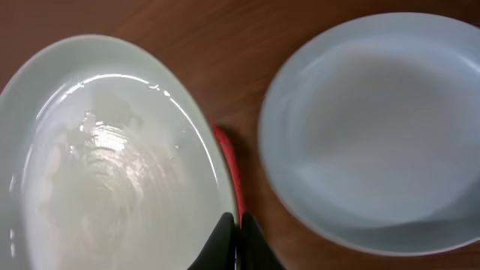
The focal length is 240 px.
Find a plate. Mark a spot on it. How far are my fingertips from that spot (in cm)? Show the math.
Where the fingertips would meet: pixel (237, 223), depth ~ 9.5 cm
Plate: pixel (370, 127), depth ~ 21.0 cm
Forward = object depth - fingertip depth = 21.0 - 9.5 = 11.5 cm
Right of the fingertips ~ 11.6 cm
Down from the fingertips ~ -4.1 cm
Straight-line distance = sqrt(forward**2 + right**2 + down**2) = sqrt(11.5**2 + 11.6**2 + (-4.1)**2) = 16.8 cm
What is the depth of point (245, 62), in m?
0.280
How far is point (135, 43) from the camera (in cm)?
38.0
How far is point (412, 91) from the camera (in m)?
0.200
